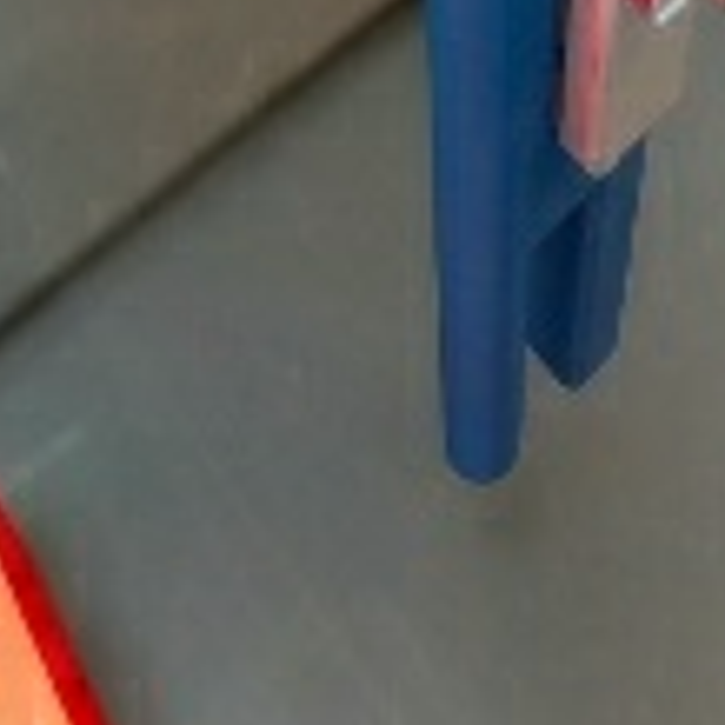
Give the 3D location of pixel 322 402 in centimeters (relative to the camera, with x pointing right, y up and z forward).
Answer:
(-0.9, -0.7, 24.9)

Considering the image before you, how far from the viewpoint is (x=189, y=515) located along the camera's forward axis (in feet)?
0.791

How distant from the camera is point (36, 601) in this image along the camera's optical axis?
0.208 m

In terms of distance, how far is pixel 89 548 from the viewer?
0.241m

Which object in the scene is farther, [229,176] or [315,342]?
[229,176]

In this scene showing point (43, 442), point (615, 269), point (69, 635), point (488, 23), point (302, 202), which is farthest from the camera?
point (302, 202)

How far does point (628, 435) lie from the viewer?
23.5 cm

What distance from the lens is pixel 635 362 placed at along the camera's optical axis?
243mm

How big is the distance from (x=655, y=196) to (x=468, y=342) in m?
0.107

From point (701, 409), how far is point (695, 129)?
0.216 ft

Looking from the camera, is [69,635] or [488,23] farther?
[69,635]

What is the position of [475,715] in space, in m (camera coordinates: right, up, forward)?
(0.023, -0.053, 0.214)

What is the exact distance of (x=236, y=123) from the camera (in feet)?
0.913

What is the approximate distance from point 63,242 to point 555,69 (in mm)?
157

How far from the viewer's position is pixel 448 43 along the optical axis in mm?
134

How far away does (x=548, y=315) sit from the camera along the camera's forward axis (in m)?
0.205

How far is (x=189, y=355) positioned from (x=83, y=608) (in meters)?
0.051

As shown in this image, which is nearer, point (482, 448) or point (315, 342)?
point (482, 448)

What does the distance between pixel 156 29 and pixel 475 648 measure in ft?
0.459

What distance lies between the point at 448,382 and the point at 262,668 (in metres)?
0.067

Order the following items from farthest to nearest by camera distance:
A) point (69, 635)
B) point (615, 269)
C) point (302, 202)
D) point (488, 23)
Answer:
point (302, 202) → point (69, 635) → point (615, 269) → point (488, 23)

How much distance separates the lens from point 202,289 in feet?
0.874

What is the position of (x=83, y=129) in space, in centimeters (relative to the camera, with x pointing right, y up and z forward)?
(-6.8, 4.3, 26.3)
